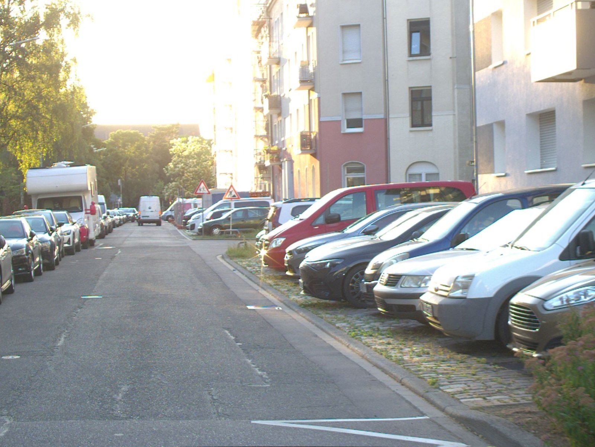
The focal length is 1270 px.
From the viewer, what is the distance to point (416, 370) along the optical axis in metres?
12.3

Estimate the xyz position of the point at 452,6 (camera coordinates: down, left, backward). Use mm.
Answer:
(-10697, -7727, -63490)

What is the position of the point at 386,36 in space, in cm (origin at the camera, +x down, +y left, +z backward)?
(-945, -452, -6495)

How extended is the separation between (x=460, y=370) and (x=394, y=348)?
211cm

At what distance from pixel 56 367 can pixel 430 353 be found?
3.89 m

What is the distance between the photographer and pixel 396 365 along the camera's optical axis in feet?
41.8

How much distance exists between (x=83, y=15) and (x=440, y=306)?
5134cm

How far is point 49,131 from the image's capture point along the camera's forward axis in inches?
2339

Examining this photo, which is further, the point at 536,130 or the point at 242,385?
the point at 536,130

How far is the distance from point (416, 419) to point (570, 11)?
767 inches

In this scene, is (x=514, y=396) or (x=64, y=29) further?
(x=64, y=29)

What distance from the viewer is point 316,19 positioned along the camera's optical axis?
67.2m

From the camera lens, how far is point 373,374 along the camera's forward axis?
483 inches

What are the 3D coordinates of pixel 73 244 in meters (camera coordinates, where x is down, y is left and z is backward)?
(0.62, 6.65, -37.77)

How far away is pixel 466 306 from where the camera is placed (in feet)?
41.5

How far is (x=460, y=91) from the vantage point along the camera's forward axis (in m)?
63.5

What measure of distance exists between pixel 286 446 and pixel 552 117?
22642 millimetres

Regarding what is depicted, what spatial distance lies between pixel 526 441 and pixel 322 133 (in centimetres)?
5939

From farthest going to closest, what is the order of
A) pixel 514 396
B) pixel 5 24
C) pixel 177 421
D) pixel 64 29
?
pixel 64 29, pixel 5 24, pixel 514 396, pixel 177 421

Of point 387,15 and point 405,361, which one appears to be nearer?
point 405,361

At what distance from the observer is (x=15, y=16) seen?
54.3m

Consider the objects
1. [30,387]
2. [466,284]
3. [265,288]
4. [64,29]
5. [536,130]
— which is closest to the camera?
[30,387]

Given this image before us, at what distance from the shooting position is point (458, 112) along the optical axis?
6360cm
